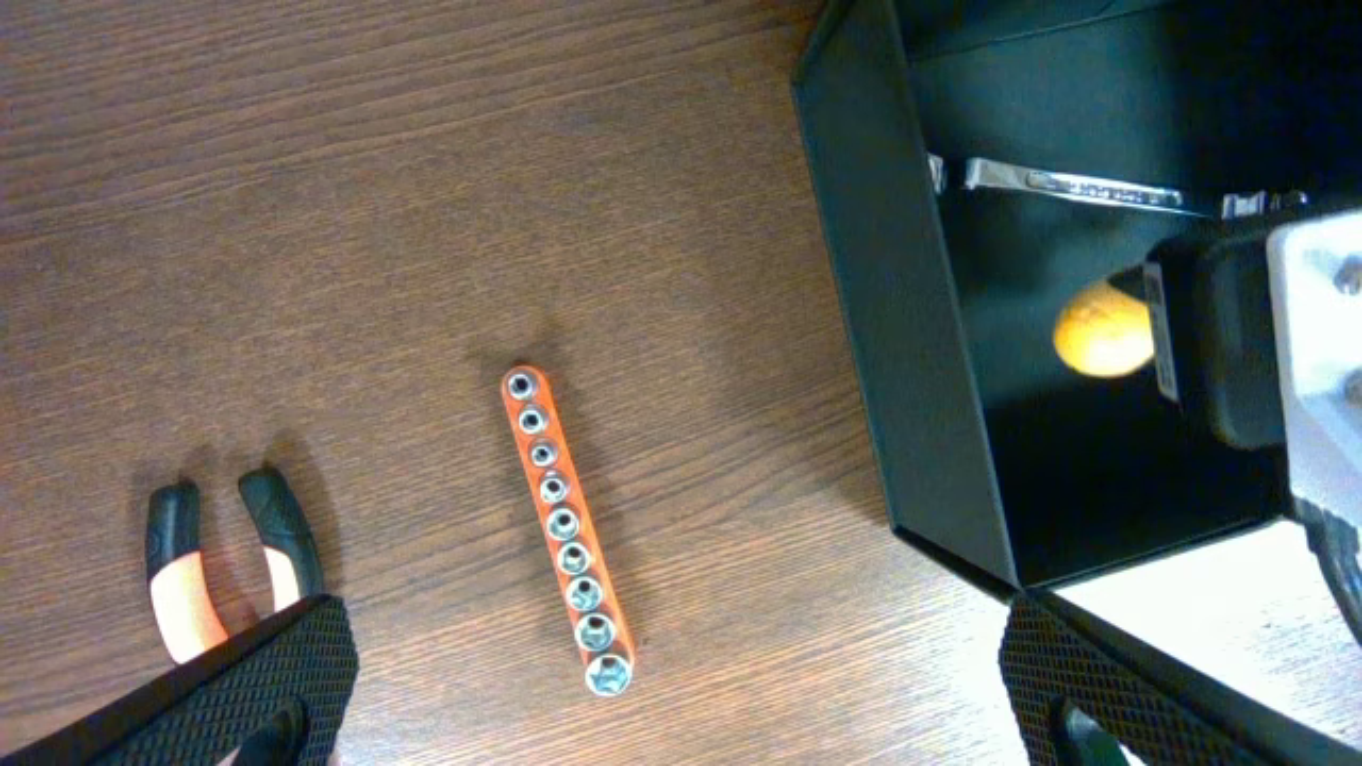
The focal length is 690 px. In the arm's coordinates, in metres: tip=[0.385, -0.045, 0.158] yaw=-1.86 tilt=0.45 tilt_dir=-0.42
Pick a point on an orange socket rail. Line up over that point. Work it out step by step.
Orange socket rail: at (603, 637)
Spot straight below the gripper: (653, 470)
Offset right in the image: about -0.018 m
Offset up in the image: about -0.056 m
Image right, in the arm's axes = (cos(yaw), sin(yaw)) = (cos(-1.86), sin(-1.86)) = (-0.285, -0.958)
Image up, in the arm's axes = (-sin(yaw), cos(yaw)) = (0.958, -0.285)
Move = offset right * image right + offset up * image up = -0.018 * (-0.285, -0.958) + (-0.056) * (0.958, -0.285) = (-0.049, 0.033) m
Goal = tip + move = (0.385, -0.045) + (-0.049, 0.033) = (0.336, -0.012) m
Distance to move = sqrt((-0.049)^2 + 0.033^2) = 0.059 m
Lined up already (within 0.02 m)? 0.059 >= 0.02, so no
